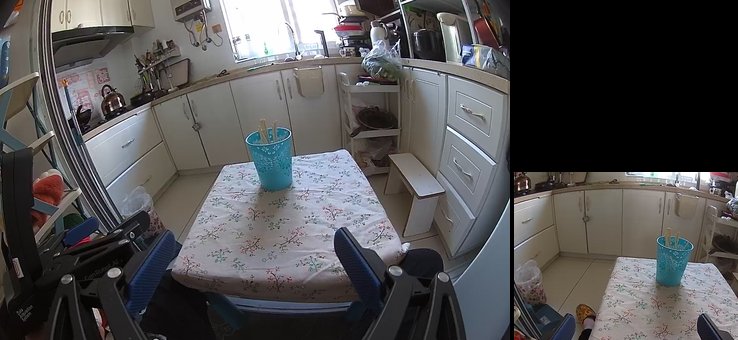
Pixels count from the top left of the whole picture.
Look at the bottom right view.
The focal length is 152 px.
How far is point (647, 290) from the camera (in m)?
0.53
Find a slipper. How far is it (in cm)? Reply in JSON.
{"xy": [585, 312], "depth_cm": 90.3}
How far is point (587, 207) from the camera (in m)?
1.27
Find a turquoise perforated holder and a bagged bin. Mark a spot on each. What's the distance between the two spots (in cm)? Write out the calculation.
Turquoise perforated holder: at (673, 262), depth ~ 49.0 cm
Bagged bin: at (530, 282), depth ~ 80.1 cm
Difference in the image plane ~ 81.1 cm
Depth difference = 80.1 - 49.0 = 31.1 cm
Total distance = sqrt(difference in the image plane**2 + depth difference**2) = sqrt(81.1**2 + 31.1**2) = 86.9 cm
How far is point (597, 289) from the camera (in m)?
1.18
